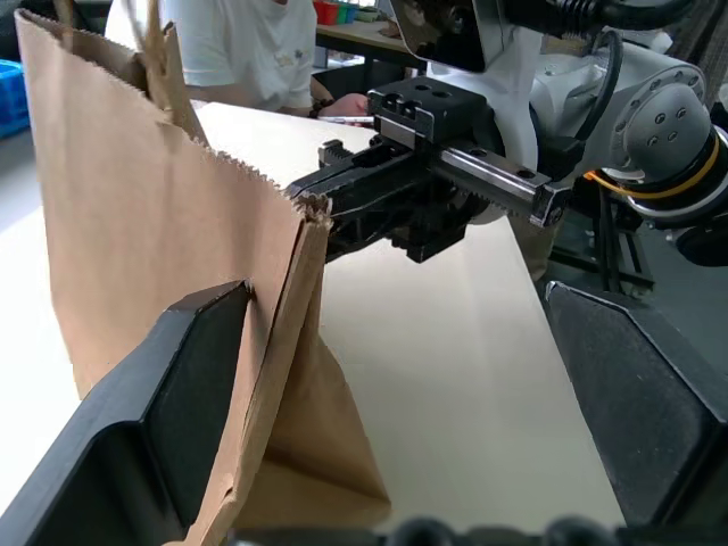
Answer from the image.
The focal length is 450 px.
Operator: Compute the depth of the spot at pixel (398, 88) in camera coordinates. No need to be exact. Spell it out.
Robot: One hundred sixty-three millimetres
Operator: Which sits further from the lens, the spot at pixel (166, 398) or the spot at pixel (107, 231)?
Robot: The spot at pixel (107, 231)
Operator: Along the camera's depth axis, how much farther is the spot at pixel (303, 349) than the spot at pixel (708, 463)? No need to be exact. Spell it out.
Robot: Forty millimetres
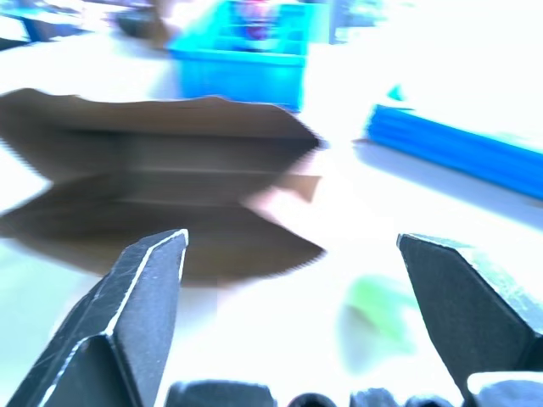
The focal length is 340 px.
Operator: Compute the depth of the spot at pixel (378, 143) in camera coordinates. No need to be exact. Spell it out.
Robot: Three hundred seventy millimetres
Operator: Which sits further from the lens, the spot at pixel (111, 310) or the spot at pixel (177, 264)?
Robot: The spot at pixel (177, 264)
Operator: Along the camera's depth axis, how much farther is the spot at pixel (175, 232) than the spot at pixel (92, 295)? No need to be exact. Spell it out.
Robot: Thirty-two millimetres
